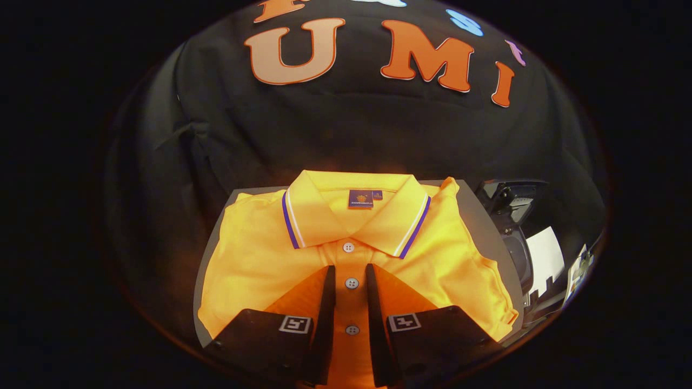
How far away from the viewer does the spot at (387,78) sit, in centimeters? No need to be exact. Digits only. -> 42
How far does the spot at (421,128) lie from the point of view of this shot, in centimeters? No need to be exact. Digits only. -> 57
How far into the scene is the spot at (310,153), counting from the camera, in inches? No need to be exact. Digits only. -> 25
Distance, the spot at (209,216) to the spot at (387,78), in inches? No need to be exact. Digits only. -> 36
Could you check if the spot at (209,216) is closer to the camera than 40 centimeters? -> nope
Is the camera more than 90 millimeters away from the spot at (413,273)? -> yep
